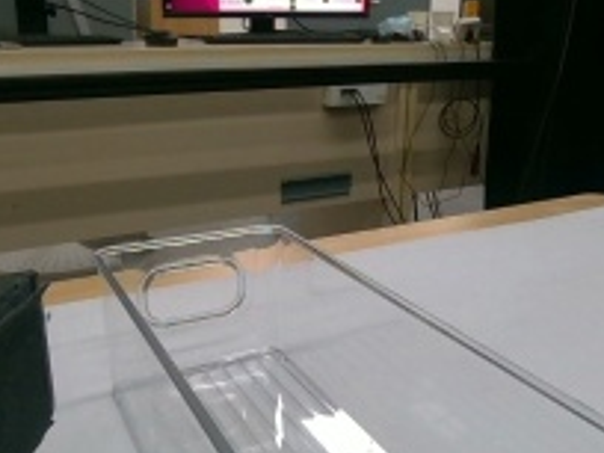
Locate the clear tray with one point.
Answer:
(353,433)

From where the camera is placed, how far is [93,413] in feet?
1.017

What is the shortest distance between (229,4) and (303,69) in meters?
0.701

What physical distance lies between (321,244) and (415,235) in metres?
0.100

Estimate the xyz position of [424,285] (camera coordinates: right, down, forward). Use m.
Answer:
(0.088, 0.043, 0.461)

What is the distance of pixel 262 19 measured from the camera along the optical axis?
1.972 metres

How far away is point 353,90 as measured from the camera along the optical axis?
66.04 inches

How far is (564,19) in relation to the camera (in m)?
1.500

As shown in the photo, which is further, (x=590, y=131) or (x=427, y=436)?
(x=590, y=131)

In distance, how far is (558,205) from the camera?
0.735m

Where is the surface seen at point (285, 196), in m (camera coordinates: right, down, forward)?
(-0.044, -0.077, 1.703)

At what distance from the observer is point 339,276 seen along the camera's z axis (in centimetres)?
28.5

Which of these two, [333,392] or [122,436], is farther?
[333,392]

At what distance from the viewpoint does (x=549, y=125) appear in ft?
5.122

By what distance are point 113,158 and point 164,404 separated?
1317mm

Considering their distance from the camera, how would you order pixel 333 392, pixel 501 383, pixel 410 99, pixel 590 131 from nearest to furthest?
pixel 501 383 < pixel 333 392 < pixel 590 131 < pixel 410 99

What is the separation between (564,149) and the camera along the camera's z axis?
159.1cm

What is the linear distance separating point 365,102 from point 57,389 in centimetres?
146.4
